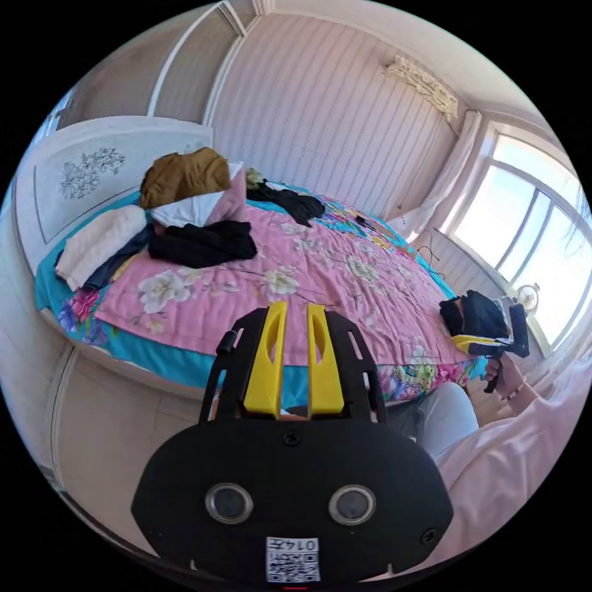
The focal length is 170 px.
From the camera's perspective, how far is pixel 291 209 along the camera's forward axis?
0.990 metres

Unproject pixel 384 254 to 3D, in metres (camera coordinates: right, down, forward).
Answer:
(0.553, -0.304, 0.995)

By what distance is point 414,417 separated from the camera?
425mm

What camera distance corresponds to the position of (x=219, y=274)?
422mm

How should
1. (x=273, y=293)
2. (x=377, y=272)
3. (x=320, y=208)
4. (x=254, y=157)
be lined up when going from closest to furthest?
(x=273, y=293)
(x=377, y=272)
(x=320, y=208)
(x=254, y=157)

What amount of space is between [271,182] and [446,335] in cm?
215.9

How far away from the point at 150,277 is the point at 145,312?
0.338ft

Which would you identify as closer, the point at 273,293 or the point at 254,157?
the point at 273,293

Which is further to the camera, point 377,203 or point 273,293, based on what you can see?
point 377,203

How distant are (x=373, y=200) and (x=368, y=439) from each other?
2437 millimetres

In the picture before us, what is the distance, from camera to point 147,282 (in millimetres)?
326

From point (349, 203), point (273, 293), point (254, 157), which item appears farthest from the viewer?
point (349, 203)

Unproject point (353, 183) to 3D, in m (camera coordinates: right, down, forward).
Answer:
(0.674, -1.418, 1.724)

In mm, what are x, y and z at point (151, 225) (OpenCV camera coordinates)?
(-514, -271, 445)

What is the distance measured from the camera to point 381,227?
1.632 metres

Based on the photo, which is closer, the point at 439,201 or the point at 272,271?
the point at 272,271

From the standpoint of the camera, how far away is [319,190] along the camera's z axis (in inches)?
71.33

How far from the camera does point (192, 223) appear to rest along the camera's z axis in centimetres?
48.0

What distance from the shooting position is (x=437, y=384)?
44.1 centimetres

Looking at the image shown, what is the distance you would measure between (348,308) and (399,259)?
2.851ft

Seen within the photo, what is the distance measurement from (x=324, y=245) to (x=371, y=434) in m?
0.789

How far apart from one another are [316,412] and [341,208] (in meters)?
1.893

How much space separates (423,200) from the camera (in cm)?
174.7
